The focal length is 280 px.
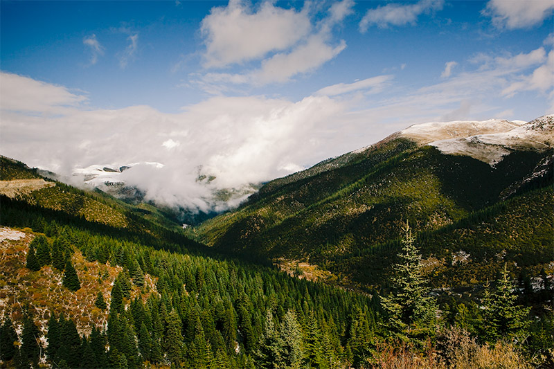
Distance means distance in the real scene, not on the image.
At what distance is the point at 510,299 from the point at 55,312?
8554cm

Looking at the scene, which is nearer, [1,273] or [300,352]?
[300,352]

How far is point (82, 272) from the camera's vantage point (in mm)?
76625

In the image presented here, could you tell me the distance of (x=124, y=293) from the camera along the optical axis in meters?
78.8

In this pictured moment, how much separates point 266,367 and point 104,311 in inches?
2079

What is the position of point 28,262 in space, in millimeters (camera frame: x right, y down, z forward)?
(-59856, 18700, 67812)

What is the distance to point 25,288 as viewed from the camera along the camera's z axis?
63156 mm

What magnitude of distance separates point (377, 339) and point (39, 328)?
6781 cm

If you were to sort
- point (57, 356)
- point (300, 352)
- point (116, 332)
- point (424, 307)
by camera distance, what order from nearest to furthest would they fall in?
point (424, 307) → point (300, 352) → point (57, 356) → point (116, 332)

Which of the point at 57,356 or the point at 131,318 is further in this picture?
the point at 131,318

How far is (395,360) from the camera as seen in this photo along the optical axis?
20422mm

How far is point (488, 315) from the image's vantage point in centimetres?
3997

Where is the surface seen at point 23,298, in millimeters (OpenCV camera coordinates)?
(-54847, 24692, 60781)

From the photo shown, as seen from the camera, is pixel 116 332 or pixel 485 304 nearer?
pixel 485 304

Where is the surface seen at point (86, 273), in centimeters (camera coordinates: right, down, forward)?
(-5204, 2446, 7700)

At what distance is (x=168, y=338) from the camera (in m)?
69.7

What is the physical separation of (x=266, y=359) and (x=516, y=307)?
3409 cm

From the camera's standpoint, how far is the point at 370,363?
23984mm

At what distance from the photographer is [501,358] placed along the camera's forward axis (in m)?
18.5

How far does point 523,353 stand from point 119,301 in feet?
267

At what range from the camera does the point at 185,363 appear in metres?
66.3

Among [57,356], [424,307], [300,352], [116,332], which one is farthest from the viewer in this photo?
[116,332]

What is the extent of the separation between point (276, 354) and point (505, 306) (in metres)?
31.1
